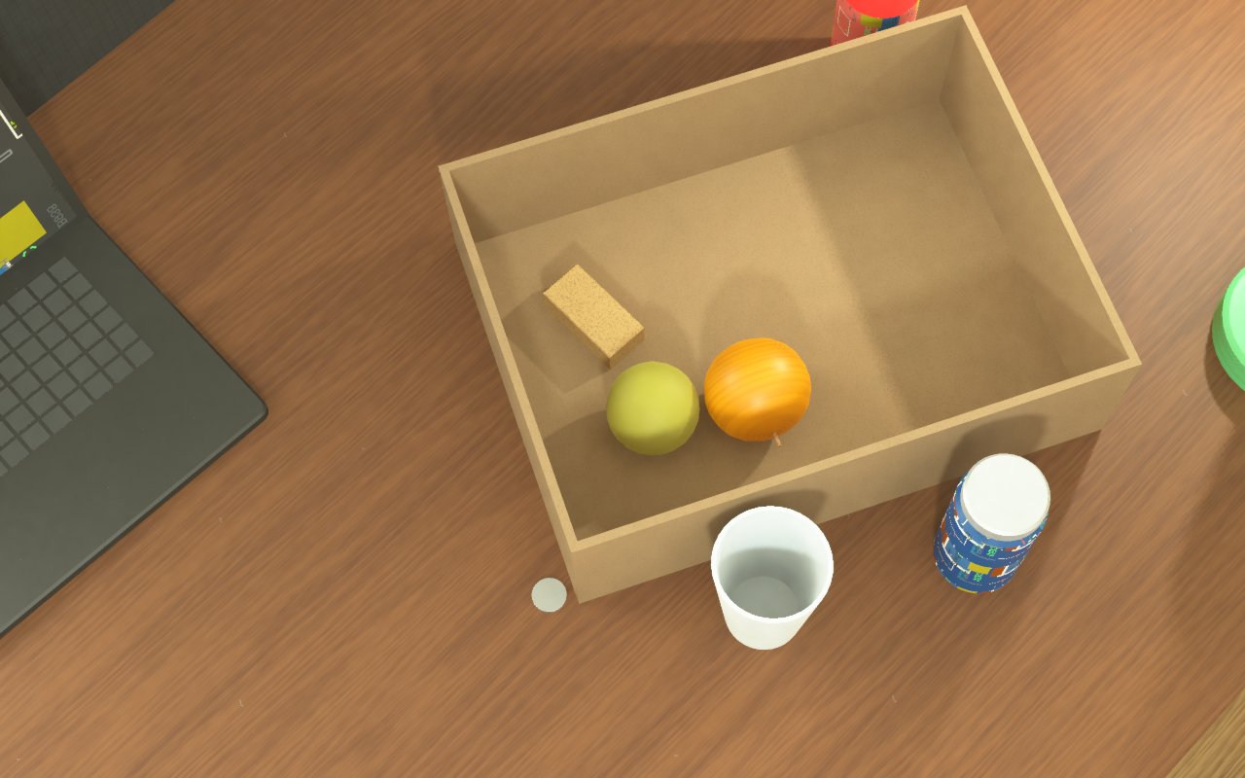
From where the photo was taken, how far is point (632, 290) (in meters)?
1.382

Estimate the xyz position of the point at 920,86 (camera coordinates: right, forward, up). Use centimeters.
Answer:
(22.8, 140.9, 23.2)

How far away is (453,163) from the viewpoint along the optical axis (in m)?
1.293

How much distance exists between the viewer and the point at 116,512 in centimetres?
131.3

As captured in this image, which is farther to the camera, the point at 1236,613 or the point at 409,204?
the point at 409,204

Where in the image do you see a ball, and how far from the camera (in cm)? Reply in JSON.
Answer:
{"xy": [653, 408], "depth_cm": 127.6}

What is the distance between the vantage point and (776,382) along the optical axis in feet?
4.174

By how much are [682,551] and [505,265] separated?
27.6 centimetres

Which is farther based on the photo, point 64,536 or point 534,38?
point 534,38

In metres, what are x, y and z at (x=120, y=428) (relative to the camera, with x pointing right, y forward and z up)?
(-0.365, 1.338, -0.029)

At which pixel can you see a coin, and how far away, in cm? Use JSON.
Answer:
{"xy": [549, 594], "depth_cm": 129.4}

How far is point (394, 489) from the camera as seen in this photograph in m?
1.328

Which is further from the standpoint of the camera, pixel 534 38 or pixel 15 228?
pixel 534 38

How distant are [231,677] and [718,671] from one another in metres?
0.338

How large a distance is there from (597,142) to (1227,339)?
1.560ft

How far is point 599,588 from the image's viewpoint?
1.276 meters

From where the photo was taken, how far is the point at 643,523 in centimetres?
118.9

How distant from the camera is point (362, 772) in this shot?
1.251 meters

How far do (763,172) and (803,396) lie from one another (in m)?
0.217
